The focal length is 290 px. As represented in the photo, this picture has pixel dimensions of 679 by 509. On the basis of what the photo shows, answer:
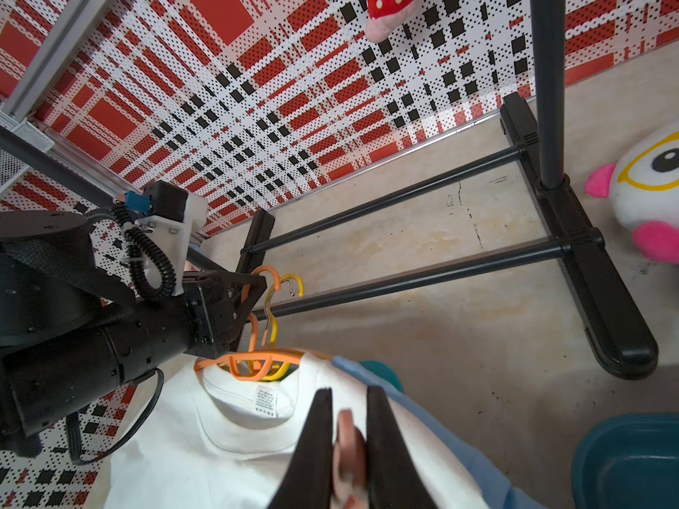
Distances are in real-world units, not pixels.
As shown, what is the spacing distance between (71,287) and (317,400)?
0.18 meters

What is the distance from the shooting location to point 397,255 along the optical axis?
1.482ft

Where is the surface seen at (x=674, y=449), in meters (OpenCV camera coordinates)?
(0.246, 0.134, 0.203)

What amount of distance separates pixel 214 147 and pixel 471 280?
2.006 ft

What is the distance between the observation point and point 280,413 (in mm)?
270

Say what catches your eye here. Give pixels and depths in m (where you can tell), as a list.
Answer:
- orange hanger (264,356)
- pink clothespin (347,445): 0.073 m

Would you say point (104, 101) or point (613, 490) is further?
point (104, 101)

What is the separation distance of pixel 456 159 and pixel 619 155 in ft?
0.68

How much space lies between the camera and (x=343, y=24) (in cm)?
45.2

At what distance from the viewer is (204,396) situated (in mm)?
326

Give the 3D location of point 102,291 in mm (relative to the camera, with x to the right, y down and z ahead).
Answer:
(-156, 22, 193)

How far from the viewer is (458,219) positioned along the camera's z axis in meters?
0.42

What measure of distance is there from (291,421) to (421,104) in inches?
21.36

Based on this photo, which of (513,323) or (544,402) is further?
(513,323)

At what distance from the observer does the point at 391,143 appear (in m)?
0.62

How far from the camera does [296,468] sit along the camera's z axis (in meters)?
0.07

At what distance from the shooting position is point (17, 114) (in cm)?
59.6
